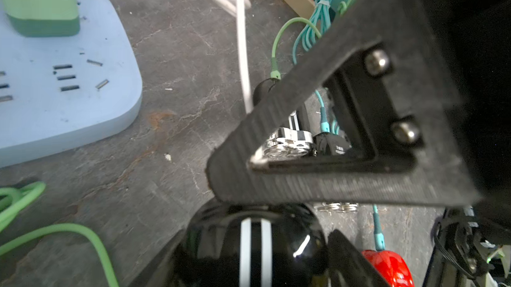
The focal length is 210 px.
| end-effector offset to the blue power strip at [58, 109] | left 10.3 cm, then up 4.3 cm, then forward 3.5 cm |
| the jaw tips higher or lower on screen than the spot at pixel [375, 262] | higher |
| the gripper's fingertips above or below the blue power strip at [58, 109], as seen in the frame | below |
